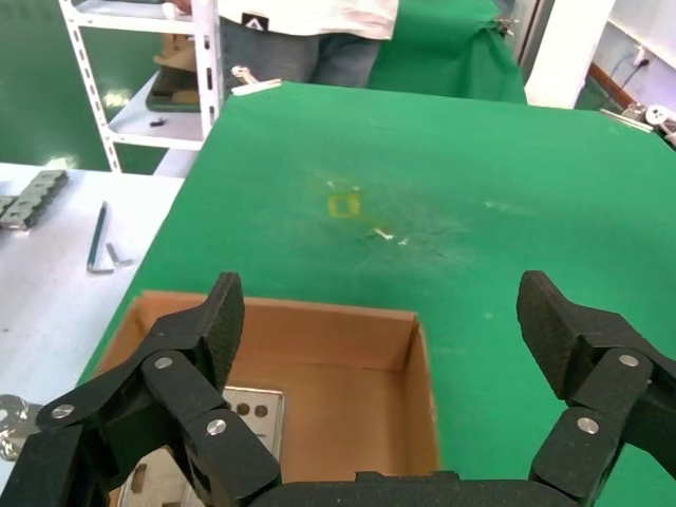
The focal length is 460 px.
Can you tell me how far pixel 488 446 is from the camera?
289 millimetres

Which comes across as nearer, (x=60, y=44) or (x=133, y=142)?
(x=133, y=142)

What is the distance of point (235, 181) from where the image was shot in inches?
18.86

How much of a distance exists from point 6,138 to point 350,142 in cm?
189.5

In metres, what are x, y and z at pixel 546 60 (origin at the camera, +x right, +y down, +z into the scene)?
(0.736, -0.681, 1.604)

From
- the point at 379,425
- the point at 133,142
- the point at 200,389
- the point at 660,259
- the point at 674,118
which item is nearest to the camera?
the point at 200,389

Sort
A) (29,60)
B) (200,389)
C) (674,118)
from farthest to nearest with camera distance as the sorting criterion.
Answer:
(29,60), (674,118), (200,389)

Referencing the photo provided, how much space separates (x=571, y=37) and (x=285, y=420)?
1.717 metres

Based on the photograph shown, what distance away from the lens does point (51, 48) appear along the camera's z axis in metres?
2.451

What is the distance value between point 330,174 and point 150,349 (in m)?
0.403

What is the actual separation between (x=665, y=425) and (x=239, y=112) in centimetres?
57.5

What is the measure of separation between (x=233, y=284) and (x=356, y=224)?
30.1 centimetres

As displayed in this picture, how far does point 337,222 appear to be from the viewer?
443 millimetres

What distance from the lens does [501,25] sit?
108.9 centimetres

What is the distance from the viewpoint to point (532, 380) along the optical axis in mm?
329

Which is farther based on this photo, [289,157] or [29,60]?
[29,60]

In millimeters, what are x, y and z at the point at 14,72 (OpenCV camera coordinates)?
(-1558, -872, 2235)

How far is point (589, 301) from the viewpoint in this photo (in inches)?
15.42

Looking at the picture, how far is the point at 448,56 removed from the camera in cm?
113.0

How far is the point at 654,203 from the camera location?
51.2 cm

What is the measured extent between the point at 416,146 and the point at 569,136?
0.751 ft

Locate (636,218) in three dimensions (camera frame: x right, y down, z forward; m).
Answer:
(0.323, -0.038, 0.488)

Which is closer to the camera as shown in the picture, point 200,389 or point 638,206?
point 200,389
